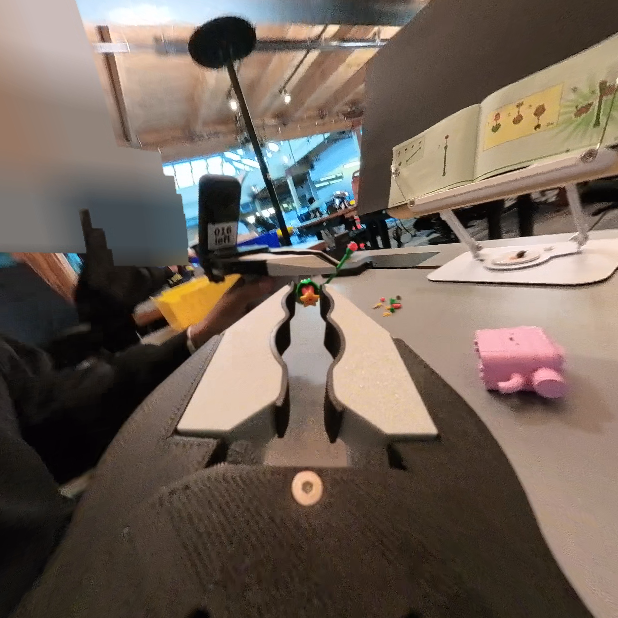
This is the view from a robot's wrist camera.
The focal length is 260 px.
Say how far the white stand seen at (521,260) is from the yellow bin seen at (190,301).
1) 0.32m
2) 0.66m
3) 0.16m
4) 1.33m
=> 2
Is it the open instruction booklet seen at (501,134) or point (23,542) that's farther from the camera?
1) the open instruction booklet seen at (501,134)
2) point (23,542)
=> 1
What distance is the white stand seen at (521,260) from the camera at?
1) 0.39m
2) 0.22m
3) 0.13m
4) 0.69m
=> 1
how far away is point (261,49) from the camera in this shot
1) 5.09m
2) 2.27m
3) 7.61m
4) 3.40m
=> 4
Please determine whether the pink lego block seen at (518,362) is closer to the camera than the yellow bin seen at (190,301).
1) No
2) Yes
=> 2
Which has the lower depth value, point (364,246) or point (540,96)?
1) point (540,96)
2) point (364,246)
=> 1
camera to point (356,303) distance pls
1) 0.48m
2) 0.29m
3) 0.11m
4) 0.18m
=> 1
